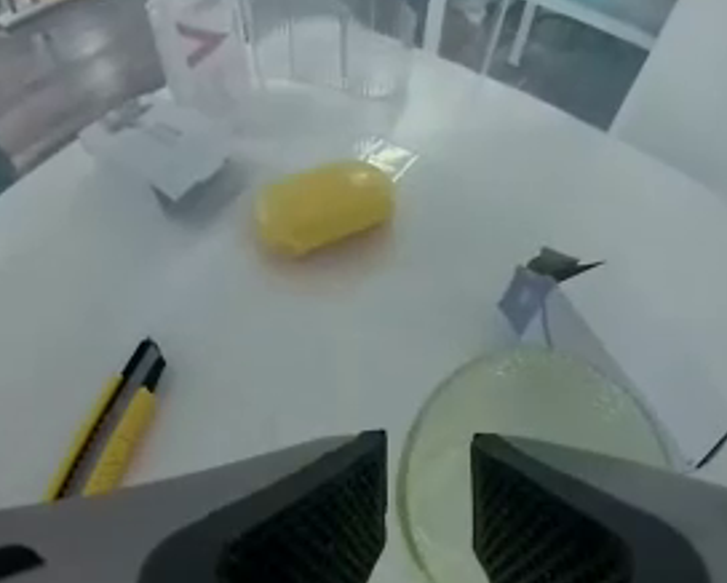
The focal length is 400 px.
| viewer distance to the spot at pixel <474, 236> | 10.3 in |
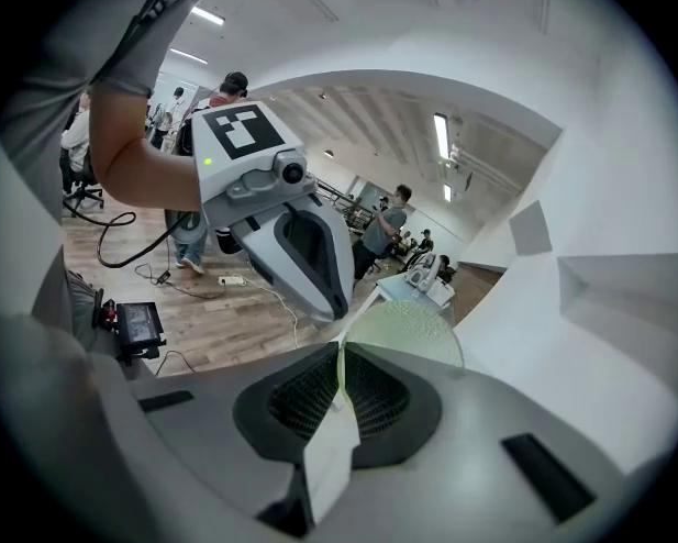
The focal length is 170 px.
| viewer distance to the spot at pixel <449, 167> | 102.7 in |
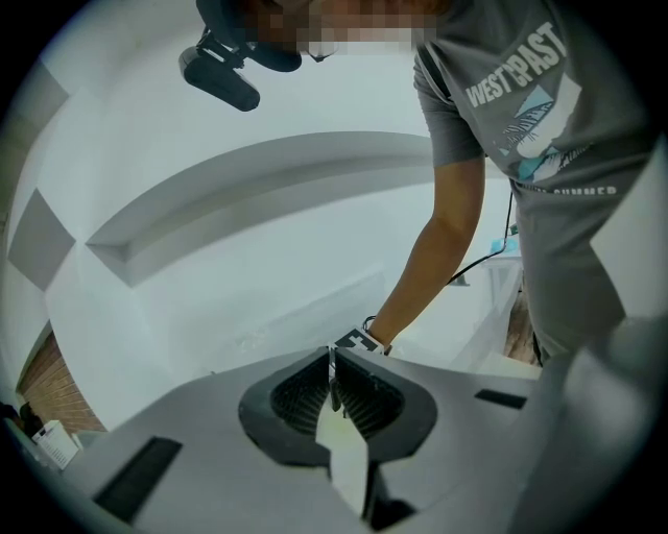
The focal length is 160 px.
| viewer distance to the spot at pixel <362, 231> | 21.8 in |
